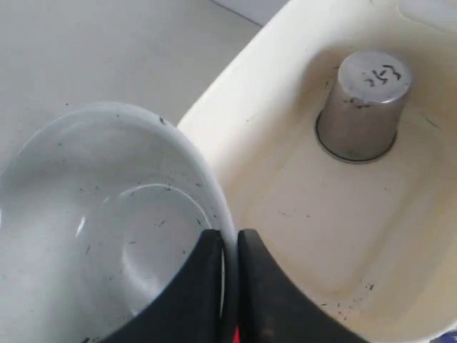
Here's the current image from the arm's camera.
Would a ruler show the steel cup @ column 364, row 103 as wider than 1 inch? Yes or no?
Yes.
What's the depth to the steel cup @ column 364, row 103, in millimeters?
Approximately 282 millimeters.
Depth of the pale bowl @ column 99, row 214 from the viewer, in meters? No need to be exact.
Approximately 0.16 meters.
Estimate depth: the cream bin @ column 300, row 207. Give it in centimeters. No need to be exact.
Approximately 32 centimeters.
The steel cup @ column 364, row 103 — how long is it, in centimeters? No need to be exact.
Approximately 10 centimeters.
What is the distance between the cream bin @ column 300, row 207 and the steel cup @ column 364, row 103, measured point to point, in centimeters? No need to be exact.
Approximately 11 centimeters.
